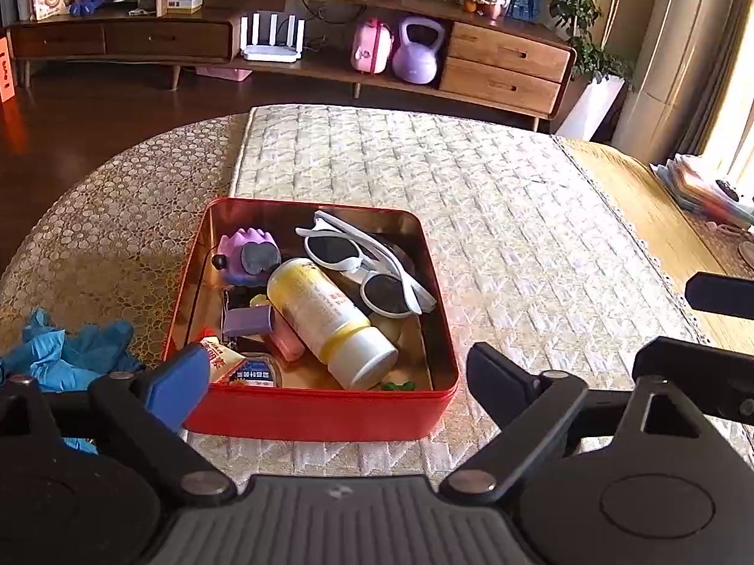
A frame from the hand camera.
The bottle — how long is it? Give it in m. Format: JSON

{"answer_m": 0.112}

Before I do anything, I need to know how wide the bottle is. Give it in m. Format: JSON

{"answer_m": 0.043}

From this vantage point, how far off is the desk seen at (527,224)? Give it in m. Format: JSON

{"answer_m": 0.516}

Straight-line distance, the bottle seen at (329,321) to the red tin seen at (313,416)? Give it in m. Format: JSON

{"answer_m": 0.068}

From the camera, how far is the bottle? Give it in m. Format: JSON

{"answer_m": 0.305}

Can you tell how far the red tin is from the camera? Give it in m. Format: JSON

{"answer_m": 0.262}

